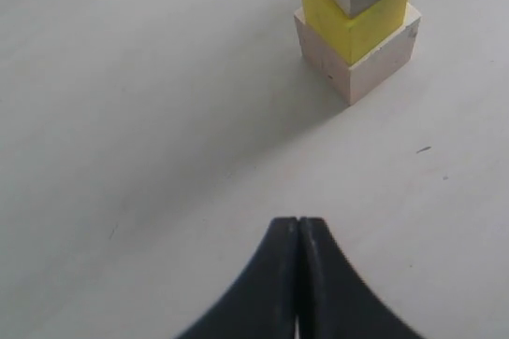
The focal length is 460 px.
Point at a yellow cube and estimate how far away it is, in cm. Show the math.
Location: (352, 37)
Edge pixels: (305, 16), (402, 22)
Size in pixels = sqrt((402 - 305)^2 + (22 - 16)^2) = 97 px
Actual size ≈ 8.0 cm
Distance = focal length * actual size / size in pixels = 460 * 8.0 / 97 = 37.9 cm
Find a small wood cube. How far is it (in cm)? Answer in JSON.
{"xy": [354, 80], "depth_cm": 41.1}
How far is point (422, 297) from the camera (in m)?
0.393
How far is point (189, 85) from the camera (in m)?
0.485
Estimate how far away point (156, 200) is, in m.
0.447
